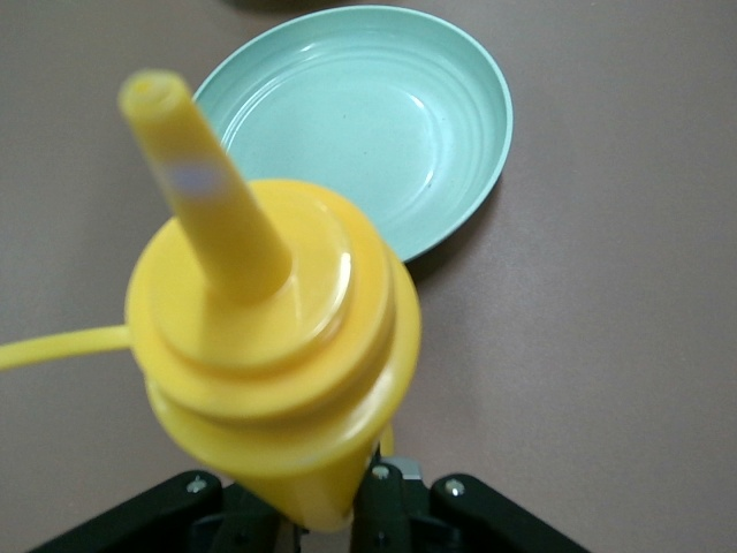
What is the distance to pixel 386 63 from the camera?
29.1 centimetres

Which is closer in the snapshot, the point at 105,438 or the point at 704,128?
the point at 105,438

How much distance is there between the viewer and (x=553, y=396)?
203 millimetres

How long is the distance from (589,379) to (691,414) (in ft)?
0.140

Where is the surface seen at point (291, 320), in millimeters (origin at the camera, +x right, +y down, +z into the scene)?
(-11, 6, 63)

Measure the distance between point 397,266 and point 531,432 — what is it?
0.501 ft

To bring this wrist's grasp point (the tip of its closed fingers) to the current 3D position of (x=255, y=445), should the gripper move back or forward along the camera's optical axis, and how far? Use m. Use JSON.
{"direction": "back", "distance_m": 0.095}

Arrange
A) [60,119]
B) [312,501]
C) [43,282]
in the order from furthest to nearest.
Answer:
[60,119]
[43,282]
[312,501]

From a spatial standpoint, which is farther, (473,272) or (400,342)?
(473,272)

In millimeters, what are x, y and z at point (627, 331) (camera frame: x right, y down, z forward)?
(121, 25, 210)

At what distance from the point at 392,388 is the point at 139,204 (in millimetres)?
270

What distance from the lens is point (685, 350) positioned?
203 mm

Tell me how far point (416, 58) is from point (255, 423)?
0.279 metres

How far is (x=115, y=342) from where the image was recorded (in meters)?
0.119

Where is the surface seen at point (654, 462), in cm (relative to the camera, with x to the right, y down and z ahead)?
(12.0, 7.8, 18.7)

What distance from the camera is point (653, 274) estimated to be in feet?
0.718

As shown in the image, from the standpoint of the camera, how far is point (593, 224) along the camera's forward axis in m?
0.234

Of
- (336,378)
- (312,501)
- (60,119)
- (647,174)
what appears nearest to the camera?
(336,378)

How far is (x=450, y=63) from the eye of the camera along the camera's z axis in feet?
0.902

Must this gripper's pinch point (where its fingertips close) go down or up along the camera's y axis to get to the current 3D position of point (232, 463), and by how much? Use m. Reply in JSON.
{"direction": "up", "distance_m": 0.031}

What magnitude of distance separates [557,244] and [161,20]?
35.8 cm

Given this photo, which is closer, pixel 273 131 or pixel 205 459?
pixel 205 459

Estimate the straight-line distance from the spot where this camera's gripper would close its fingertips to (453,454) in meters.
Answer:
0.063

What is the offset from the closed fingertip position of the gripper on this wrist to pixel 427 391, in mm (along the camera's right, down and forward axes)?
(38, -6, 49)

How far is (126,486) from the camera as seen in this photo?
0.708ft

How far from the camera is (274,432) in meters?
0.069
